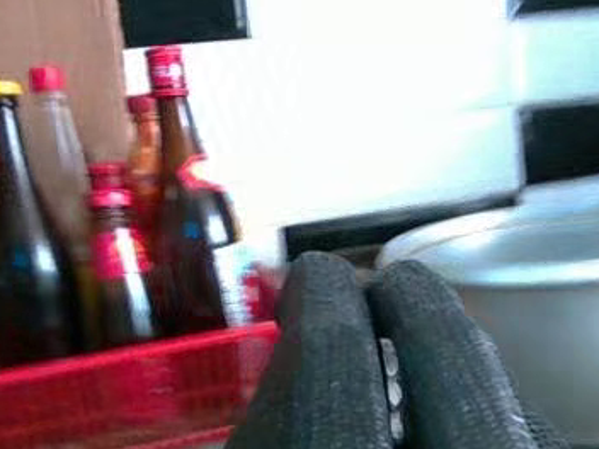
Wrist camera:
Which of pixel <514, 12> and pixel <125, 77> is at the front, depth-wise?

pixel <125, 77>

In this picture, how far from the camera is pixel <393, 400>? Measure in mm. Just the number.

69

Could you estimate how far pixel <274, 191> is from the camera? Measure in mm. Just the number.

725

